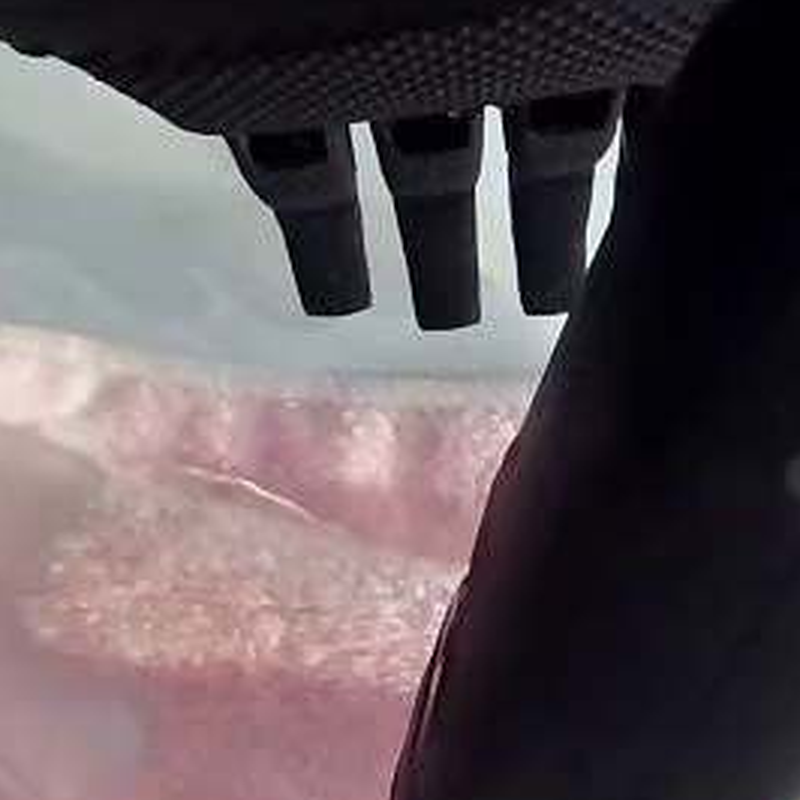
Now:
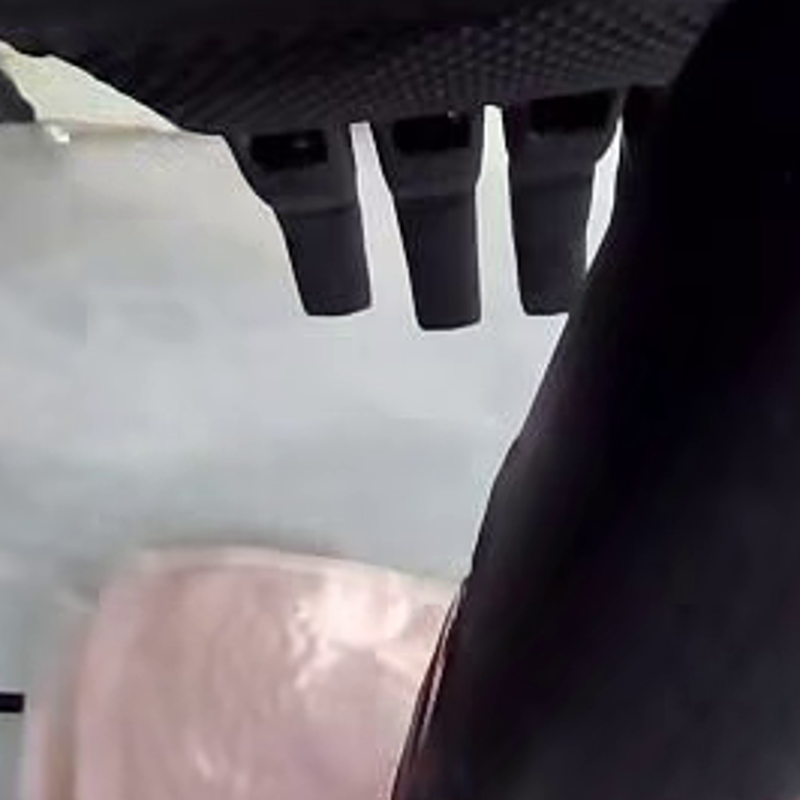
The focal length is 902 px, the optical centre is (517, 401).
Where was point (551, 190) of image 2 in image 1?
on the gripper
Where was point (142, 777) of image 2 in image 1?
out of view
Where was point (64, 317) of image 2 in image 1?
out of view
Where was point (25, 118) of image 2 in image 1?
out of view
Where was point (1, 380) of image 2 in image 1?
out of view
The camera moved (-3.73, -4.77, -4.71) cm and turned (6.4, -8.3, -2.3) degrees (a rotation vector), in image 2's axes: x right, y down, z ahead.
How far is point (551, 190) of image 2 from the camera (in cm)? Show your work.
Match in image 1: it moves with the camera, so can't triangulate
Depth ≈ 13.1 cm
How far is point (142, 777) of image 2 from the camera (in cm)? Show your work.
Match in image 1: out of view, so can't triangulate
Depth ≈ 25.5 cm
